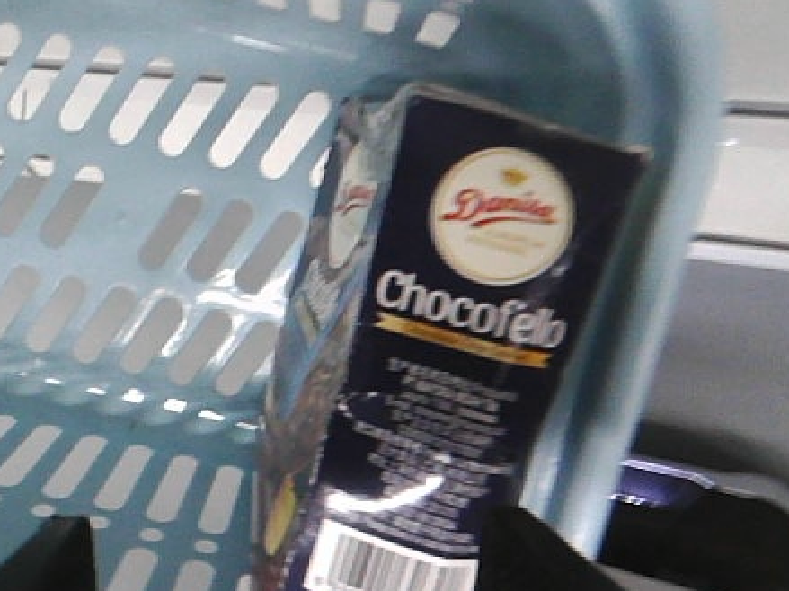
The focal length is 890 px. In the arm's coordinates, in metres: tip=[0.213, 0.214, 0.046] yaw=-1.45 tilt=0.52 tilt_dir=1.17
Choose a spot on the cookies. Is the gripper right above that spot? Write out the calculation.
Cookies: at (443, 405)
Where the gripper would land: (418, 473)
Gap right in the picture ≈ 0.004 m
Gap up in the picture ≈ 0.015 m
Picture right, in the arm's axes = (cos(yaw), sin(yaw)) = (cos(-1.45), sin(-1.45)) = (0.121, -0.993)
Picture up, in the arm's axes = (-sin(yaw), cos(yaw)) = (0.993, 0.121)
Move = gap right · picture right + gap up · picture up = 0.004 · (0.121, -0.993) + 0.015 · (0.993, 0.121) = (0.015, -0.002) m
Goal = tip + move = (0.213, 0.214) + (0.015, -0.002) = (0.228, 0.212) m
Distance to move = √(0.015² + (-0.002)²) = 0.015 m
Lined up (within 0.02 m)? 0.015 < 0.02, so yes
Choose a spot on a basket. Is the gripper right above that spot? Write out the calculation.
Basket: at (671, 169)
Where the gripper would land: (418, 473)
Gap right in the picture ≈ 0.040 m
Gap up in the picture ≈ 0.060 m
Picture right, in the arm's axes = (cos(yaw), sin(yaw)) = (cos(-1.45), sin(-1.45)) = (0.121, -0.993)
Picture up, in the arm's axes = (-sin(yaw), cos(yaw)) = (0.993, 0.121)
Move = gap right · picture right + gap up · picture up = 0.040 · (0.121, -0.993) + 0.060 · (0.993, 0.121) = (0.064, -0.032) m
Goal = tip + move = (0.213, 0.214) + (0.064, -0.032) = (0.277, 0.182) m
Distance to move = √(0.064² + (-0.032)²) = 0.072 m
Lined up (within 0.02 m)? 0.072 ≥ 0.02, so no
